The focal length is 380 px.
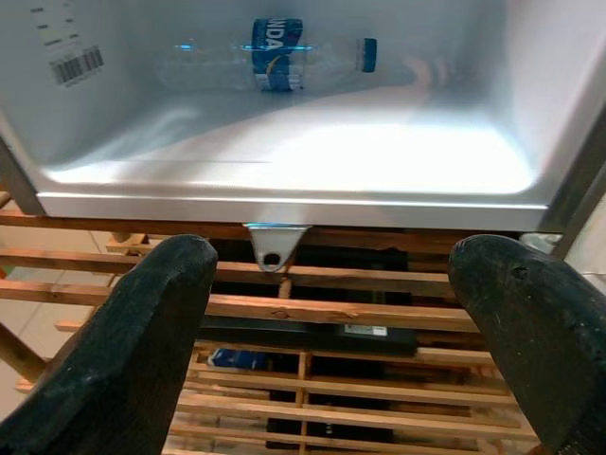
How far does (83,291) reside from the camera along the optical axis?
265 mm

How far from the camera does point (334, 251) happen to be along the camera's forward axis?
29.1 centimetres

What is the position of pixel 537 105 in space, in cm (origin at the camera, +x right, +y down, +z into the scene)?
(15.4, -7.7, 24.9)

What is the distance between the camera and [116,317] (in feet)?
0.204

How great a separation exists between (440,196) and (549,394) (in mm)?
201

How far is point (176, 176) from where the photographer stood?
28.6cm

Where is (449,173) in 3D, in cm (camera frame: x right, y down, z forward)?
(10.4, -3.4, 26.9)

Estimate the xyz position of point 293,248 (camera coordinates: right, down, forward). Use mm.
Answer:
(-7, 19, 272)

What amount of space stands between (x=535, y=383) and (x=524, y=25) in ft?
0.927

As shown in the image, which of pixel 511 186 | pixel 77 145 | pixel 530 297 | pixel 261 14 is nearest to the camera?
pixel 530 297

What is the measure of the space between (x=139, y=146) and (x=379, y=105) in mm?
214

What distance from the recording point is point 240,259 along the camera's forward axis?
0.959ft

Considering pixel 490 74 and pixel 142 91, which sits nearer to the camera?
pixel 490 74

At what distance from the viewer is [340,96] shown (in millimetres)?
364

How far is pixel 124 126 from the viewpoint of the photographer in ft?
1.125

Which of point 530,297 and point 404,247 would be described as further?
point 404,247

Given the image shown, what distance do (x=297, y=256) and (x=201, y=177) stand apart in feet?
0.304

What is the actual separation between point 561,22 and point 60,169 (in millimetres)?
354

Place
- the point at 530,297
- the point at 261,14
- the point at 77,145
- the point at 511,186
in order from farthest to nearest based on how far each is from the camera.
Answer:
the point at 261,14
the point at 77,145
the point at 511,186
the point at 530,297

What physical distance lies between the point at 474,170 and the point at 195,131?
0.229 metres

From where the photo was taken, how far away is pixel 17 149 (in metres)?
0.267

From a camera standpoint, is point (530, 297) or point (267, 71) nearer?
point (530, 297)

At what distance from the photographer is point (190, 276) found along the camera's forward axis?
82mm
